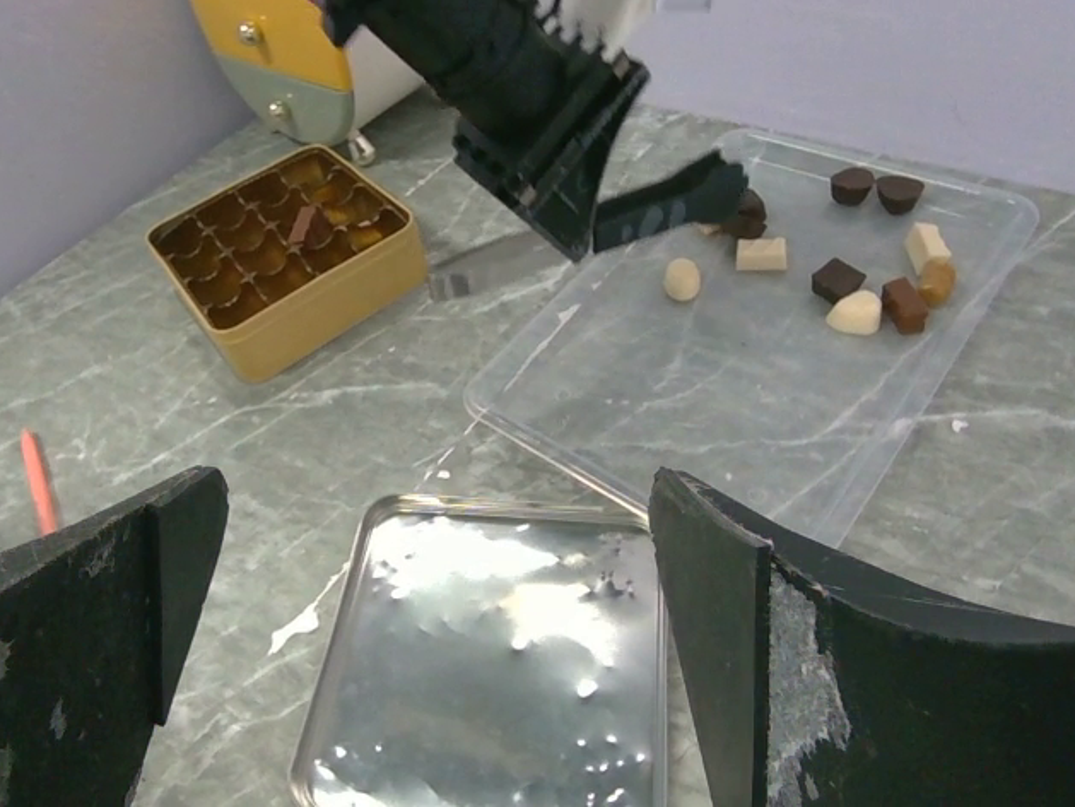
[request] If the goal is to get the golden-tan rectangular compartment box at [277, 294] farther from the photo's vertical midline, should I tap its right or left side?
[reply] right
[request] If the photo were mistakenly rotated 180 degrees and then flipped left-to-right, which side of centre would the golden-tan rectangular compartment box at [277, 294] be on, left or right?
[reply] left
